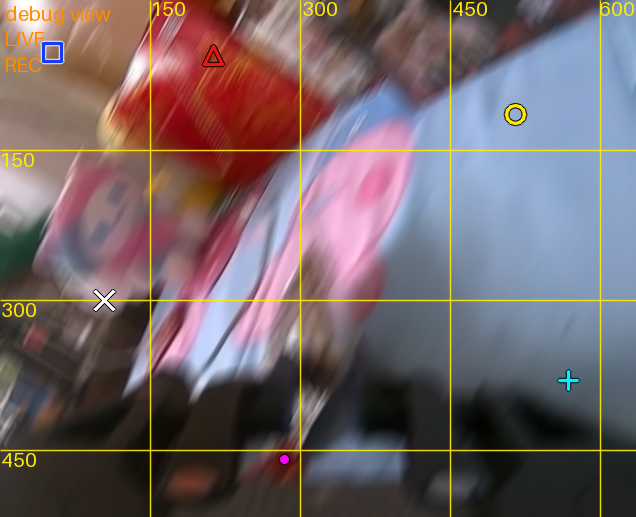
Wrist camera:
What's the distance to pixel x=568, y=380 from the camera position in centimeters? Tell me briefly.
Close to 9 centimetres.
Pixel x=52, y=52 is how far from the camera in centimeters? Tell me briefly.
57 centimetres from the camera.
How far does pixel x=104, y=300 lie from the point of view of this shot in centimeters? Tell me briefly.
47 centimetres from the camera.
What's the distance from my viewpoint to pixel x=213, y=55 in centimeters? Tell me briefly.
36 centimetres from the camera.
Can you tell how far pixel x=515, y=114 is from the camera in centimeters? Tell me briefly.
The camera is 16 centimetres from pixel x=515, y=114.
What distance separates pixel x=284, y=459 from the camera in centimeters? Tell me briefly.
Roughly 15 centimetres from the viewpoint.
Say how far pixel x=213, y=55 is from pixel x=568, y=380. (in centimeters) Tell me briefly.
Around 38 centimetres.
